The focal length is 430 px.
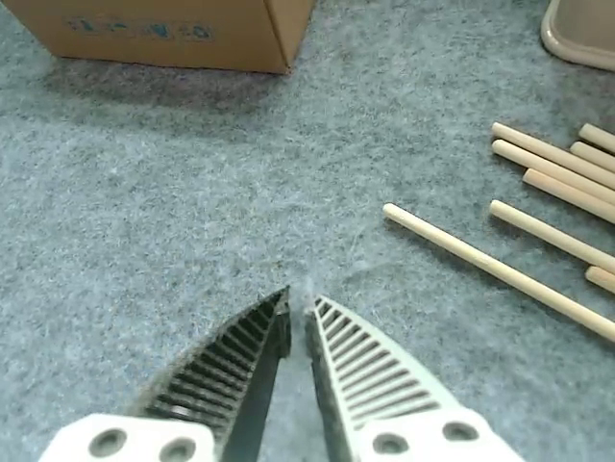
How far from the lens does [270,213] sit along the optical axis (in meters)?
0.183

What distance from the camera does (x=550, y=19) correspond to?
18.7 cm

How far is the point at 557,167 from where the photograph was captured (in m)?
0.163

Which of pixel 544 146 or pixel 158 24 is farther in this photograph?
pixel 158 24

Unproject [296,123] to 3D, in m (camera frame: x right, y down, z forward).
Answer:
(-0.004, -0.048, 0.199)

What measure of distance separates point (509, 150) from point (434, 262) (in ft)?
0.175

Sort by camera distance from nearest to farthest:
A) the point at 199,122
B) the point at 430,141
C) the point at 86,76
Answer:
1. the point at 430,141
2. the point at 199,122
3. the point at 86,76

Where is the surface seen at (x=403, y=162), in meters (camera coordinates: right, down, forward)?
(0.041, -0.028, 0.182)

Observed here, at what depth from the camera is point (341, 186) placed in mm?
182

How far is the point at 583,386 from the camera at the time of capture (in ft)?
0.459

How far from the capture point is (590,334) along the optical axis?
0.146m

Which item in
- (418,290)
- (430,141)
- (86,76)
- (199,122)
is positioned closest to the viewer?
(418,290)

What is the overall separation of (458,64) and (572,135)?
5.7 cm

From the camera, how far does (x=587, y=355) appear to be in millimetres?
143

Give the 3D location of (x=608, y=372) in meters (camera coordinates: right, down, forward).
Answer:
(0.098, 0.047, 0.140)

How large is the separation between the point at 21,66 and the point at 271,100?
0.512ft

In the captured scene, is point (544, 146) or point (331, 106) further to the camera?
point (331, 106)

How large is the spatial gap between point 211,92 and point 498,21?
0.458 feet

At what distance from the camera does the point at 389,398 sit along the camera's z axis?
0.087m

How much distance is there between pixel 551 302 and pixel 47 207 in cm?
21.6

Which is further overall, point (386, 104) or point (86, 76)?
point (86, 76)

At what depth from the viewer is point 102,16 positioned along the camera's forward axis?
0.203 metres
